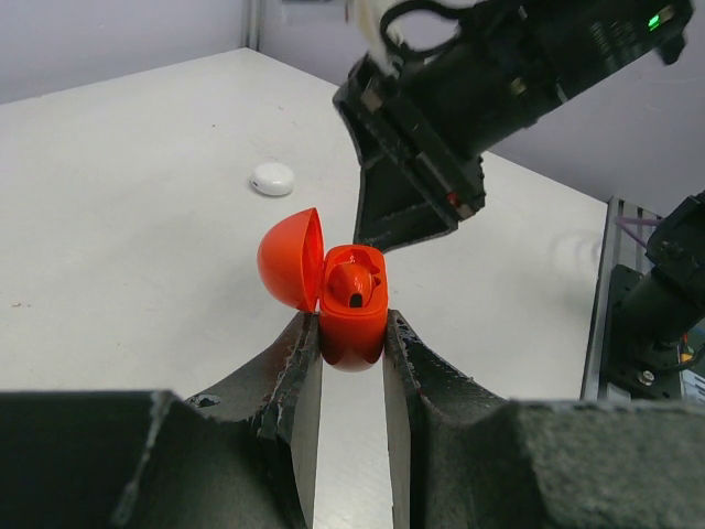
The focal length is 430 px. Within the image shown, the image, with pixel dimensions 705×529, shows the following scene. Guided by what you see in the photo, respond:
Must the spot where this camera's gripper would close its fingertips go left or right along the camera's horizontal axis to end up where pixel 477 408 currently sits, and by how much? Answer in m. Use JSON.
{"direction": "right", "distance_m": 0.020}

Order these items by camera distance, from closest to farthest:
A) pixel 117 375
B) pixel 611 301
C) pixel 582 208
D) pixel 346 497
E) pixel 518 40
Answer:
1. pixel 518 40
2. pixel 346 497
3. pixel 117 375
4. pixel 611 301
5. pixel 582 208

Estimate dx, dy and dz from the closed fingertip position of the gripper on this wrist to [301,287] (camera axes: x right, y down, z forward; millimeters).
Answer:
(-14, -13, -29)

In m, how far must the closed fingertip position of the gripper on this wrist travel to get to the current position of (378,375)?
0.207

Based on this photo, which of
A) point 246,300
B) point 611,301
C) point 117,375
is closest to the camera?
point 117,375

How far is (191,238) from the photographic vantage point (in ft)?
1.350

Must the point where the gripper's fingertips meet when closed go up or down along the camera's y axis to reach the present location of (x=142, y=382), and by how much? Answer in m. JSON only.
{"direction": "down", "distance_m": 0.061}

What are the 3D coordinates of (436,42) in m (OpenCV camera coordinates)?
(0.136, -0.366, 0.695)

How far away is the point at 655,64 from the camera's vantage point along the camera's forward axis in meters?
0.580

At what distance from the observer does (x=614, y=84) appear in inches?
24.11

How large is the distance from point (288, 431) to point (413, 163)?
0.584ft

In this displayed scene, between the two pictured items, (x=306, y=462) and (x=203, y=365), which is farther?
(x=203, y=365)

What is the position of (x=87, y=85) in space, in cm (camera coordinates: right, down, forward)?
(-36.4, -25.2, 58.6)

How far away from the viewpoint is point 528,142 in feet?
2.321

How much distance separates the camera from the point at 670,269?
1.262 feet

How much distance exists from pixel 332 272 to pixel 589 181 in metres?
0.700

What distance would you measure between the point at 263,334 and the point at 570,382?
10.67 inches

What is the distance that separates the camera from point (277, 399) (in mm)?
76

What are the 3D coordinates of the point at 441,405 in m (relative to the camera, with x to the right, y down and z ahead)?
(0.015, 0.023, 0.072)

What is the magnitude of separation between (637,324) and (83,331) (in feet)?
1.638

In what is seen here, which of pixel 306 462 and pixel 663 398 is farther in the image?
pixel 663 398

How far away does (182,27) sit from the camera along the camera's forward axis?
0.705 metres

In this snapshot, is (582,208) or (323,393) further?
(582,208)

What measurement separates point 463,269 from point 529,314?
0.081 m

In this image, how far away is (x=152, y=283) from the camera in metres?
0.363

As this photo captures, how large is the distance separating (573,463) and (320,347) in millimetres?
101

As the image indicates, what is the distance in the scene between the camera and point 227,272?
0.390 metres
